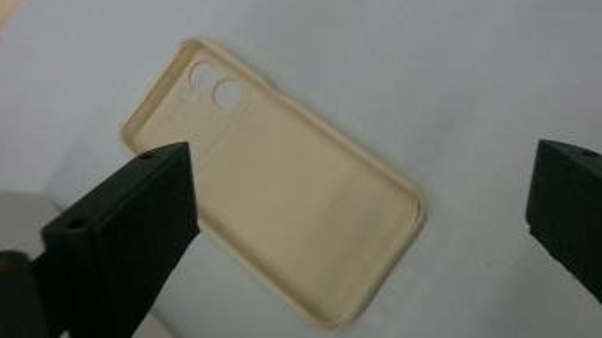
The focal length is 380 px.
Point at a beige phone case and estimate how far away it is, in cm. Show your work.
Pixel: (276, 200)
Opposite edges: (224, 241), (316, 116)
Apparent span = sqrt((316 - 224)**2 + (241 - 116)**2) = 155 px
True span ~ 8.5 cm
Depth = focal length * true span / apparent span = 380 * 8.5 / 155 = 20.8 cm
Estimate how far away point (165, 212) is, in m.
0.080
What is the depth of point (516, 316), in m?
0.166
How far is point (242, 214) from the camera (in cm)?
20.5
